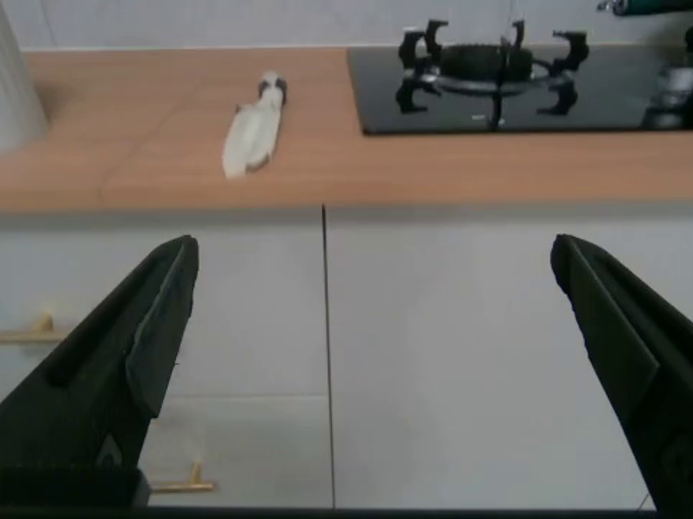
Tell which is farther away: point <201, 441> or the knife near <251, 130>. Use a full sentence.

For point <201, 441> versus the knife near <251, 130>, the deeper object is point <201, 441>.

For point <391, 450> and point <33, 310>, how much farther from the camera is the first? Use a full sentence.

The camera's distance to point <391, 450> is greater than its distance to point <33, 310> by 157 mm.

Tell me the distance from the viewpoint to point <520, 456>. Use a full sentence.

Relative to the camera, point <520, 456> sits at a depth of 582 mm.

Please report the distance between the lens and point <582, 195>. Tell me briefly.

The camera depth at point <582, 195> is 337 mm.

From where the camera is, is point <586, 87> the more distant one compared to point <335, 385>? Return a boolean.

True

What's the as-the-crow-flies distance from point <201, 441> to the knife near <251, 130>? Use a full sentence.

Taking depth into account, point <201, 441> and the knife near <251, 130> are 340 mm apart.

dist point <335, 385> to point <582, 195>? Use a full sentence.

A string stretched from point <335, 385> to point <582, 195> would measure 276 mm.

